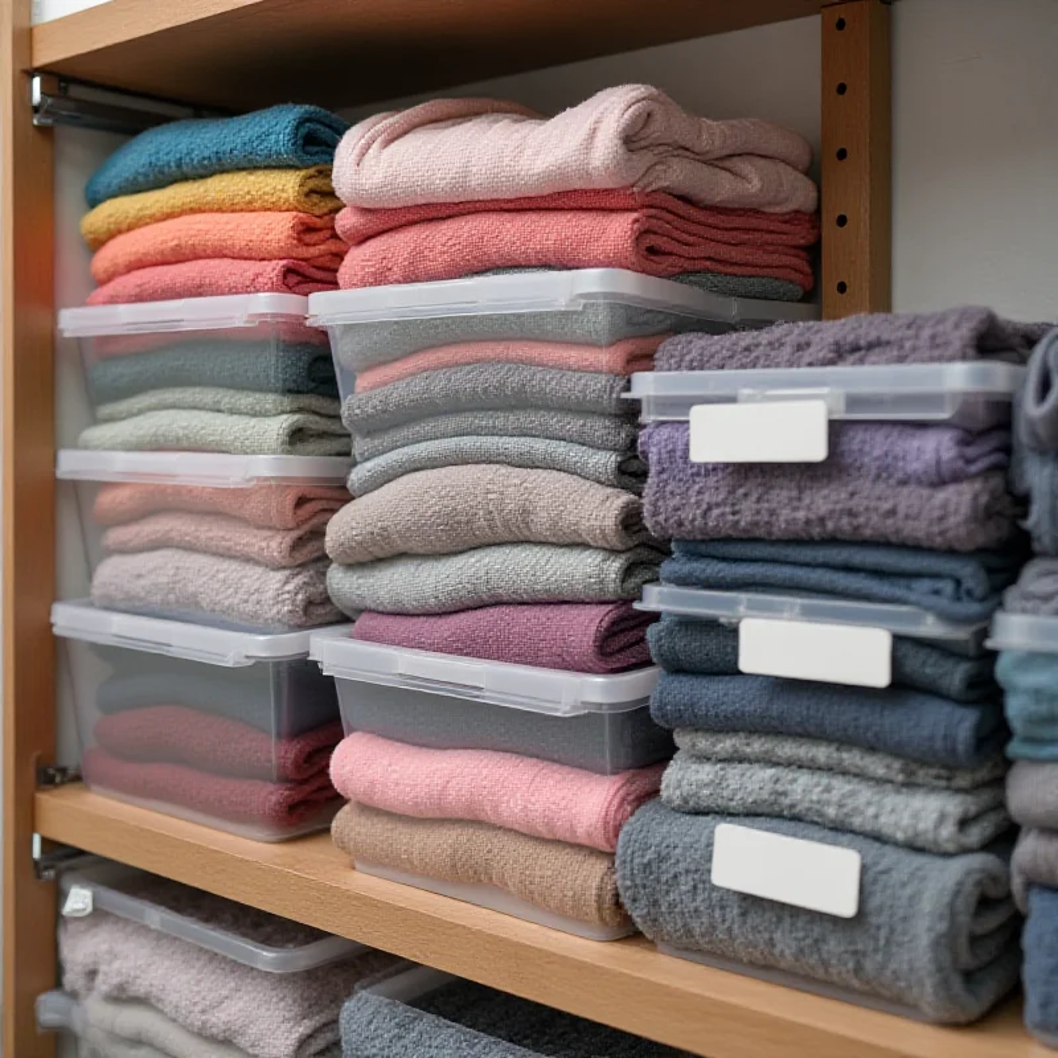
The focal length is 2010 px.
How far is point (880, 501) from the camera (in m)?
1.222
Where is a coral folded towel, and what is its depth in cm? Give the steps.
Position in the image: (573, 237)
Edges: (343, 237), (815, 237)
Size in the image = 815 - 343 = 472 px
Actual size ≈ 33.8 cm
Depth = focal length * actual size / size in the image = 2010 * 33.8 / 472 = 143.9 cm
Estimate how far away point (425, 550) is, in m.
1.480
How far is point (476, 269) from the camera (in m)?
1.446
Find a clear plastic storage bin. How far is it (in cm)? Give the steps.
Position in the image: (523, 312)
Edges: (316, 324), (816, 308)
Size in the image = sqrt((816 - 316)^2 + (324 - 308)^2) = 500 px
Actual size ≈ 35.6 cm
Depth = focal length * actual size / size in the image = 2010 * 35.6 / 500 = 143.1 cm
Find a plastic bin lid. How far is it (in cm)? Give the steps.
Position in the image: (542, 296)
Edges: (308, 300), (816, 308)
Size in the image = sqrt((816 - 308)^2 + (308 - 300)^2) = 508 px
Actual size ≈ 36.0 cm
Depth = focal length * actual size / size in the image = 2010 * 36.0 / 508 = 142.4 cm
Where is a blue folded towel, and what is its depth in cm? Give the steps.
Position in the image: (836, 714)
Edges: (653, 693), (1005, 735)
Size in the image = sqrt((1005 - 653)^2 + (735 - 693)^2) = 354 px
Actual size ≈ 21.9 cm
Depth = focal length * actual size / size in the image = 2010 * 21.9 / 354 = 124.3 cm
